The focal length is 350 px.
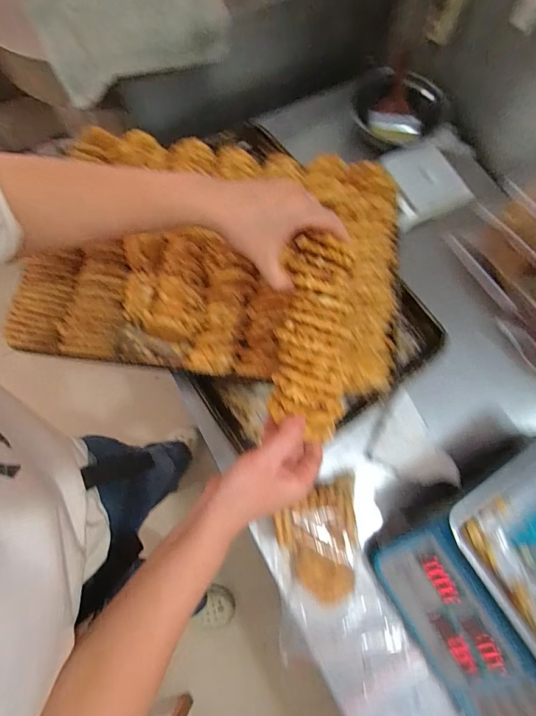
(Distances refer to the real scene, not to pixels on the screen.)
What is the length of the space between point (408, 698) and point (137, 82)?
1.052 metres

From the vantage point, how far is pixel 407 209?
0.702m

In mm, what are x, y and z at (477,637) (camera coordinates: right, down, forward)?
(274, 364, 460)

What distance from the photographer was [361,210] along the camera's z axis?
521mm

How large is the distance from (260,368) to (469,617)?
42.9cm

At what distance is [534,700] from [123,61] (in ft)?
3.653

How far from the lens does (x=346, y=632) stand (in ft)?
1.642

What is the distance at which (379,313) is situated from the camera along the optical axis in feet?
1.629

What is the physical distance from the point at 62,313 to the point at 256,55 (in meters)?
0.622

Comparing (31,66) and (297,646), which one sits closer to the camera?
(297,646)

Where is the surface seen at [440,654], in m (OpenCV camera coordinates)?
(0.235, 0.403, 0.479)

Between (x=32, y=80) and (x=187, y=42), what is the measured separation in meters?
0.291

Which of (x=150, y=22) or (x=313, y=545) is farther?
(x=150, y=22)

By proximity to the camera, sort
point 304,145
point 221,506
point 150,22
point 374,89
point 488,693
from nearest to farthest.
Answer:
point 221,506 → point 488,693 → point 150,22 → point 374,89 → point 304,145

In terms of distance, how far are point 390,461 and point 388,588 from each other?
7.04 inches

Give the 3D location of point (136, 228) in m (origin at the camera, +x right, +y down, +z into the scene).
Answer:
(-0.133, -0.130, 0.354)

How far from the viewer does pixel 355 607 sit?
0.507 m

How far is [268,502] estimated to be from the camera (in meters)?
0.322

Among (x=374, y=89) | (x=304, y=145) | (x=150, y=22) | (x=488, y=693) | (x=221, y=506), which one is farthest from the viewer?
(x=304, y=145)

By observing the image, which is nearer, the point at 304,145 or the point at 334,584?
the point at 334,584

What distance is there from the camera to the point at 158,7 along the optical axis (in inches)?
23.87

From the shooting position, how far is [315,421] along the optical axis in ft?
1.140

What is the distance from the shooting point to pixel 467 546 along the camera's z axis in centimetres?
43.0
